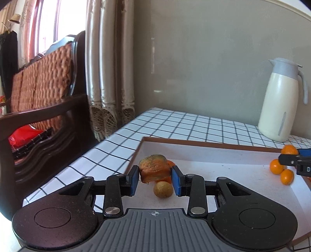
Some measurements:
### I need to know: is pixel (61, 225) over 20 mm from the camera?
yep

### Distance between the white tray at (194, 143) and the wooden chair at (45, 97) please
approximately 85.2 cm

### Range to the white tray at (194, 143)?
approximately 26.8 cm

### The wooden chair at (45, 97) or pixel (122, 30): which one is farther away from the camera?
the wooden chair at (45, 97)

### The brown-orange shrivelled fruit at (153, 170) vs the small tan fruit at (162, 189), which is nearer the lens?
the brown-orange shrivelled fruit

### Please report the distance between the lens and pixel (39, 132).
approximately 57.6 cm

